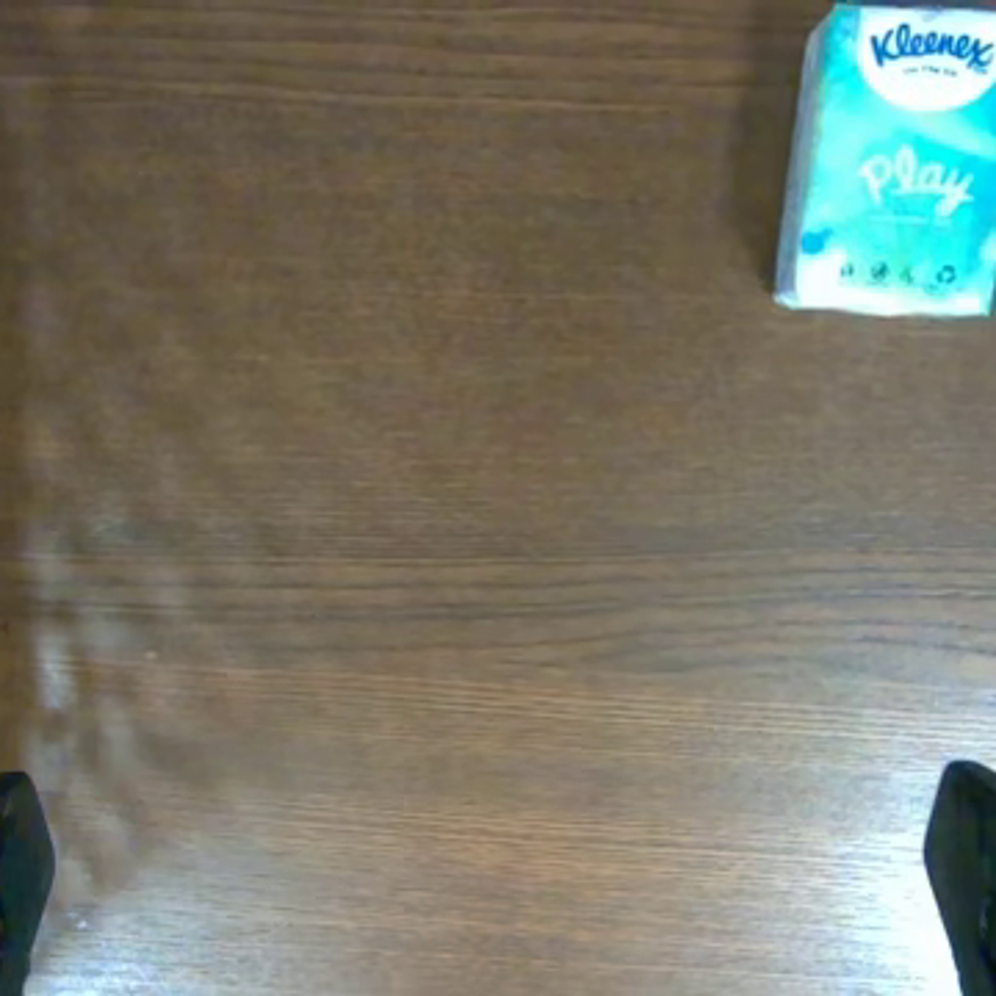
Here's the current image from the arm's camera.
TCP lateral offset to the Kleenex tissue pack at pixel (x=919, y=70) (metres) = right by 0.11
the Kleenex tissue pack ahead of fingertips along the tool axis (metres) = 0.18
